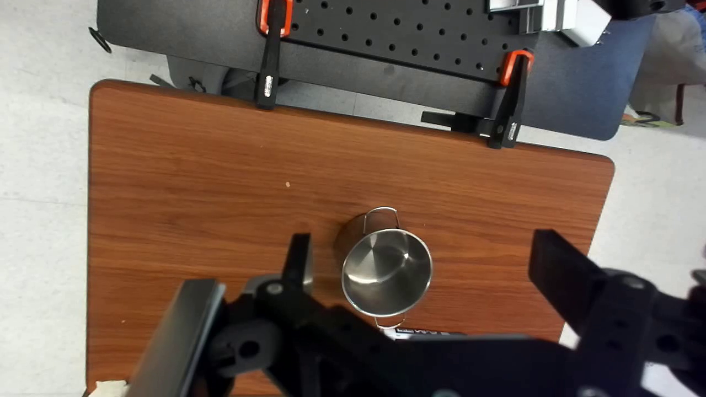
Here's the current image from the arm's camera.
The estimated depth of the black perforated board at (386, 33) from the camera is 42.6 cm.
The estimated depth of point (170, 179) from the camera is 41.5 cm.
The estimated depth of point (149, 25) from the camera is 39.0 cm.
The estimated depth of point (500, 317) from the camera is 54.2 cm.
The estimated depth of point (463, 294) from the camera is 51.8 cm.
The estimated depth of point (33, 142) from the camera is 114.8 cm.
